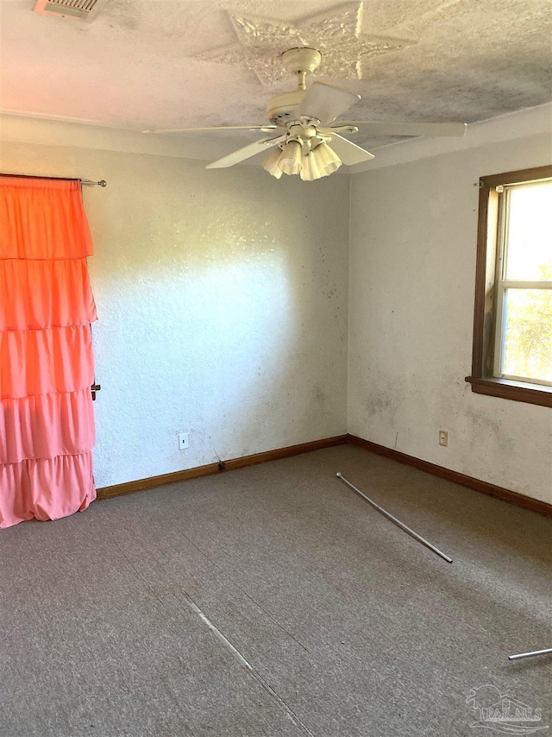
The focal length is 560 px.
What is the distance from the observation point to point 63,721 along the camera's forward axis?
1890mm

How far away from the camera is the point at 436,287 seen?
154 inches

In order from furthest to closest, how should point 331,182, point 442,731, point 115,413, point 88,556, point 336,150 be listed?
point 331,182 > point 115,413 > point 88,556 > point 336,150 > point 442,731

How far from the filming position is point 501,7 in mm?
1904

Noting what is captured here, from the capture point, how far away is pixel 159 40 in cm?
208

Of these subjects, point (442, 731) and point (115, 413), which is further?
point (115, 413)

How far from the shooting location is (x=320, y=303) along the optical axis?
4559 millimetres

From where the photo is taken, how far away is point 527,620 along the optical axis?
239 cm

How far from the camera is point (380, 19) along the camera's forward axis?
1960 millimetres

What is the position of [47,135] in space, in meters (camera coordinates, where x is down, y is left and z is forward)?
(-1.37, 1.35, 3.27)

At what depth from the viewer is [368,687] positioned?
203 centimetres

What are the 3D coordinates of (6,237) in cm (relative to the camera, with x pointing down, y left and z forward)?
(-74, 152, 314)

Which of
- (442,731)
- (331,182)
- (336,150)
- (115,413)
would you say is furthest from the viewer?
(331,182)

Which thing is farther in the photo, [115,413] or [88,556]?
[115,413]

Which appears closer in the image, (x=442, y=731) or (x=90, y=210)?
(x=442, y=731)

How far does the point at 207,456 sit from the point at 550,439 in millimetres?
2319

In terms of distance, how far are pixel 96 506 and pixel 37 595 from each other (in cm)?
100

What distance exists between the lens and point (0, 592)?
264 cm

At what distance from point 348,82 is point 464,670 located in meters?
2.54

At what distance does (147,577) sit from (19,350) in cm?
151

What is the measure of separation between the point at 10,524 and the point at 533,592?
2.86 meters

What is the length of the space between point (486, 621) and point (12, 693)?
189 centimetres

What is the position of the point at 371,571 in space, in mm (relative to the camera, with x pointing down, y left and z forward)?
(1020, -478, 2797)
